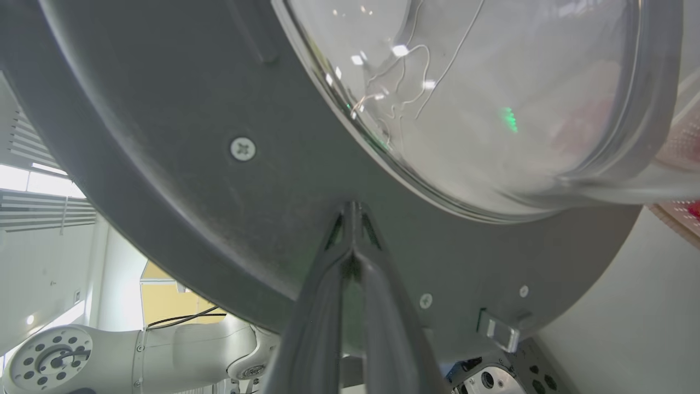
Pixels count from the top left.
How far away from the viewer does the spot at pixel (635, 332) sit in cm? Format: JSON
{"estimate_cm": 41.1}
what's the real distance the spot at pixel (635, 332) to the spot at pixel (601, 317)
Use cm. Format: JSON
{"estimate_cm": 4.8}
The spot at pixel (601, 317) is how far from the camera in cm? Format: JSON
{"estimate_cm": 45.0}
